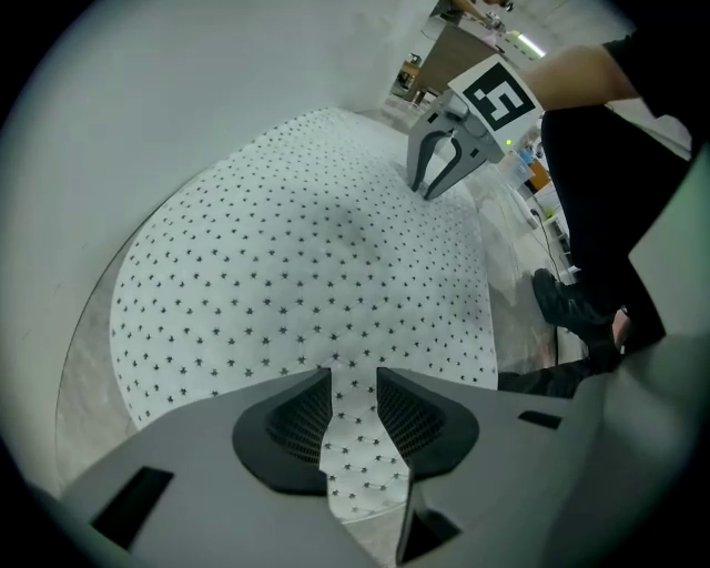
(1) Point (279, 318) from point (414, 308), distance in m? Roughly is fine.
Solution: About 0.11 metres.
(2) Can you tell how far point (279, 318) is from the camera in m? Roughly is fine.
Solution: Maybe 0.11 metres.
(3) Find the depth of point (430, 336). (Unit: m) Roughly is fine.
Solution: Roughly 0.14 metres.
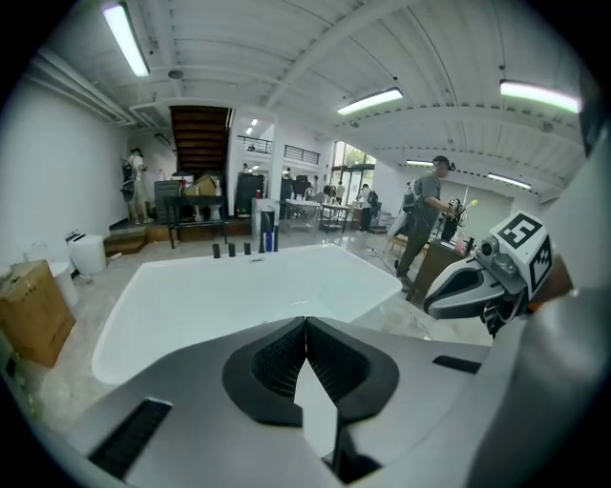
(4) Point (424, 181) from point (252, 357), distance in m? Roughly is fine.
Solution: About 1.98 metres.
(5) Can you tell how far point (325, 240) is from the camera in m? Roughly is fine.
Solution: Maybe 3.40 metres.
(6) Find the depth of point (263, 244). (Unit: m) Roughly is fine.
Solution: Roughly 1.01 metres.
